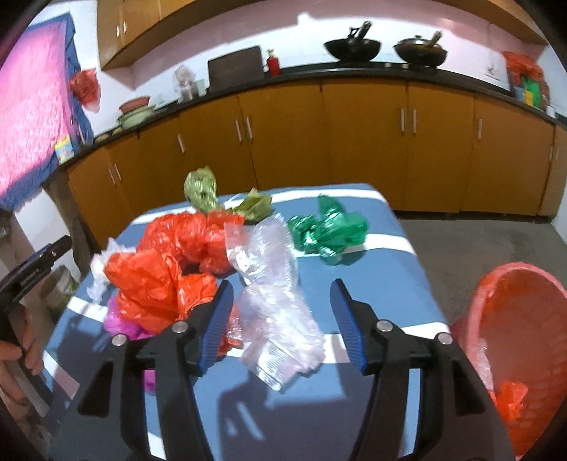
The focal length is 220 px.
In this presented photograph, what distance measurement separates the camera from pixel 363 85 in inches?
27.93

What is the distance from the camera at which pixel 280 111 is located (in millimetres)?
863

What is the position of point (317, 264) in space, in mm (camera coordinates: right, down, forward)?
(40, 37, 245)

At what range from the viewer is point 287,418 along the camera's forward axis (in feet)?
0.383

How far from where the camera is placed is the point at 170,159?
114.1 centimetres

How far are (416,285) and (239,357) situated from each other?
0.187 m

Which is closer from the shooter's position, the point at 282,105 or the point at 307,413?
the point at 307,413

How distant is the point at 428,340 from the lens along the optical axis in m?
0.065

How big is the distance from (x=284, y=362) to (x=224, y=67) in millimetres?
1667

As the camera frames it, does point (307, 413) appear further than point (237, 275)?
No

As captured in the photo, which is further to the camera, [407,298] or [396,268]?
[396,268]

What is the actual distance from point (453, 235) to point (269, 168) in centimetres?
102.3

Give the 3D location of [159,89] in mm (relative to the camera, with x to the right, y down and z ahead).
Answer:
(-1073, -1240, 1378)

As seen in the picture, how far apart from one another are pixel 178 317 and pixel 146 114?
184.1 centimetres

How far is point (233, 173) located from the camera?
43.71 inches

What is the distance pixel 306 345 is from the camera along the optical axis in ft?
0.452

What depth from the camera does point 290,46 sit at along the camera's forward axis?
1.048m

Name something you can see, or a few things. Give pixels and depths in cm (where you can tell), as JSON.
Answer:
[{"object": "long clear plastic bag", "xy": [275, 284]}, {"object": "olive wrapper", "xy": [202, 187], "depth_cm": 34.3}, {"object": "green foil wrapper", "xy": [328, 230], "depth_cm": 23.9}, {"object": "red basket", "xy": [514, 319]}, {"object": "orange bags", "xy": [170, 262], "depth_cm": 15.3}]
